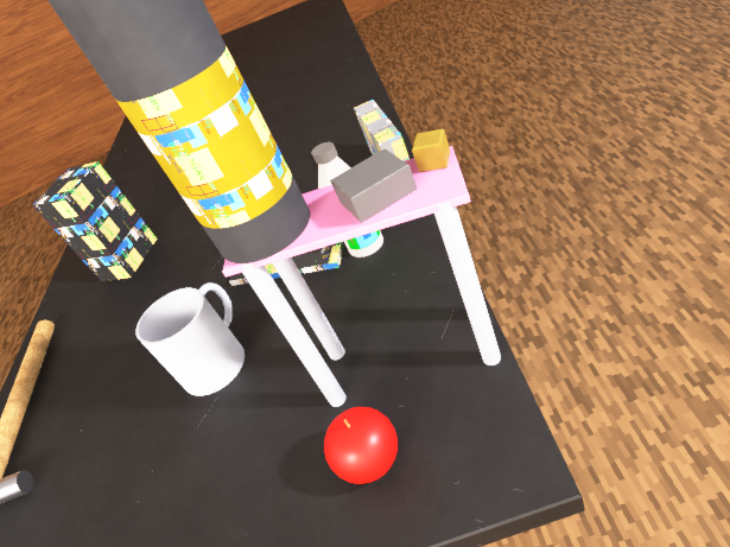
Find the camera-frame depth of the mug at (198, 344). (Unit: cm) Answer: 65.6 cm
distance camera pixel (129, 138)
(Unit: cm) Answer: 147.5 cm
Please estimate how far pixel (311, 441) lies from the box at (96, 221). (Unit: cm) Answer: 54.8 cm
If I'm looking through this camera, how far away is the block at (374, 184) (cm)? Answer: 45.3 cm
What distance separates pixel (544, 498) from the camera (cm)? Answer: 47.2 cm
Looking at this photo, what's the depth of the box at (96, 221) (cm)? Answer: 90.8 cm
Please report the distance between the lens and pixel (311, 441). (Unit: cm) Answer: 59.6 cm
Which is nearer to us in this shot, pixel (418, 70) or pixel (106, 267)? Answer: Pixel (106, 267)
